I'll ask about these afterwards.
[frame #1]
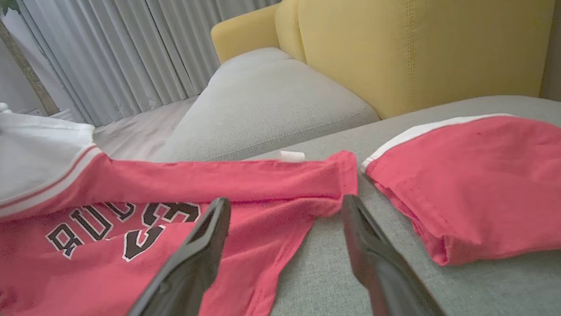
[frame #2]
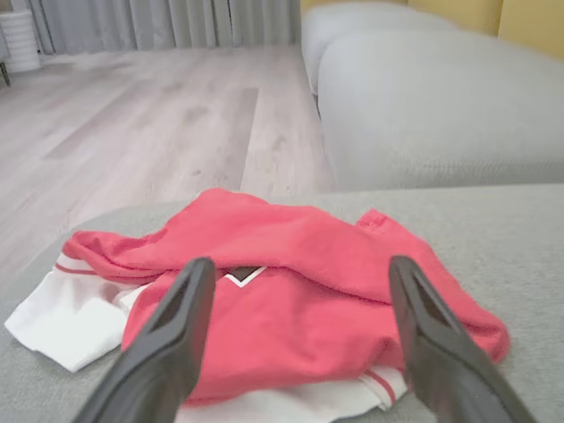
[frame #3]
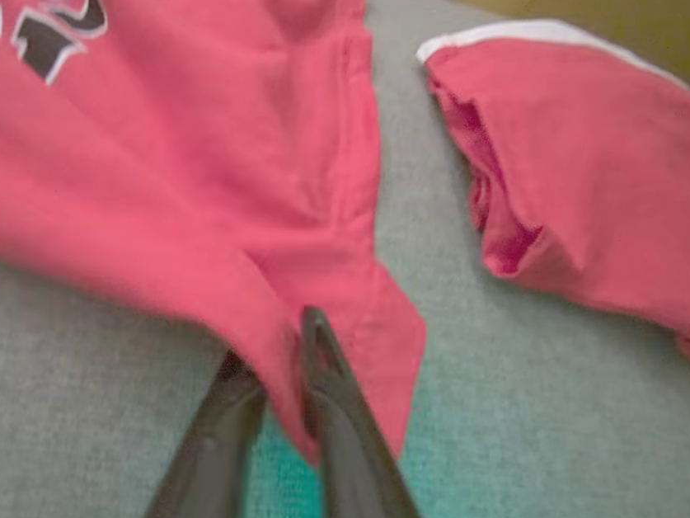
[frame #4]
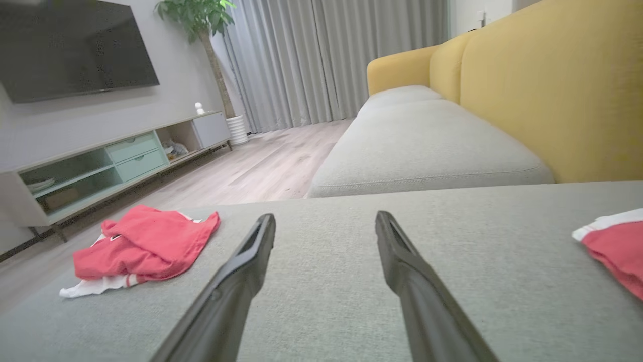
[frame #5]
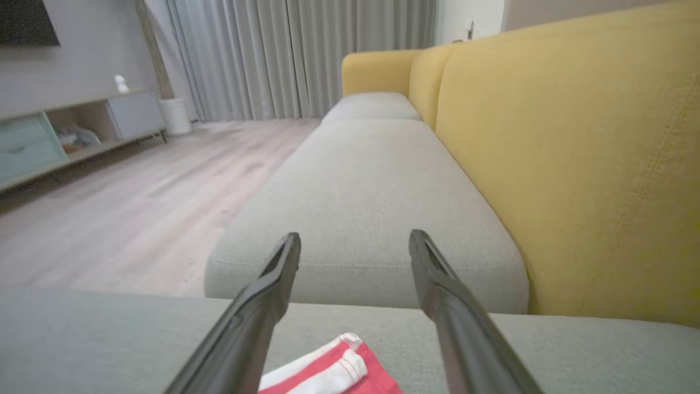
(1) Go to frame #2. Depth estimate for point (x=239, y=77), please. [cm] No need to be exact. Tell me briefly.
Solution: Roughly 256 cm.
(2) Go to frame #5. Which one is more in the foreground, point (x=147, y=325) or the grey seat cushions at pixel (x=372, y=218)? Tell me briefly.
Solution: It looks like point (x=147, y=325) is nearer.
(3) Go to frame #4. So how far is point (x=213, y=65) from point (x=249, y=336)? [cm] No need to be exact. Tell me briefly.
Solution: The distance is about 364 cm.
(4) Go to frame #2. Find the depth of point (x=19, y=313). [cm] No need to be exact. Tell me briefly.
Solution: Maybe 30 cm.
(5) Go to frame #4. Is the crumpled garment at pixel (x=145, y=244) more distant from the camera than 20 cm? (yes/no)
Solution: Yes.
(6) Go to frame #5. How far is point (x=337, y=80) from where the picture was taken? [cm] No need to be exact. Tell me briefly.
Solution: I'd say 318 cm.
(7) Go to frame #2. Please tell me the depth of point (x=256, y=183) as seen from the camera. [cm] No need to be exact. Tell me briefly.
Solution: I'd say 132 cm.
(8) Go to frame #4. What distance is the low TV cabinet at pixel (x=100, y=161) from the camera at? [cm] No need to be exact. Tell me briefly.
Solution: Its depth is about 182 cm.
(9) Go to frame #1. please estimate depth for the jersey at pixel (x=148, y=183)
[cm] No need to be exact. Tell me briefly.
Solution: It's 29 cm away.
